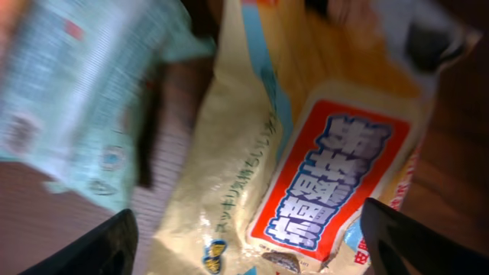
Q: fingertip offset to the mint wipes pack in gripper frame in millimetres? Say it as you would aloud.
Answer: left sixty-two millimetres, up sixty-three millimetres, forward thirty-five millimetres
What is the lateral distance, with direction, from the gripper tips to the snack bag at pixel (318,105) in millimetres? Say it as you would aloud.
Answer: right twenty-seven millimetres
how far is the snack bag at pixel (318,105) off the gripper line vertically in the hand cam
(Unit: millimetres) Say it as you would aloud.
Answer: up forty-four millimetres
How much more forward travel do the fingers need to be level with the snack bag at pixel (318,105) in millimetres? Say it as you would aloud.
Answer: fourteen millimetres
